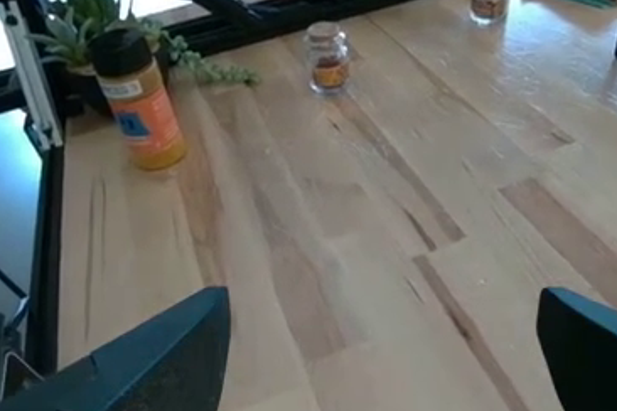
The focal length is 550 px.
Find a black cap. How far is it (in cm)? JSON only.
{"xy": [120, 53], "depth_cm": 41.2}
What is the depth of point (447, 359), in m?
0.30
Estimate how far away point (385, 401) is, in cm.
29.0
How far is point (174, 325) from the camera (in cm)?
8.5
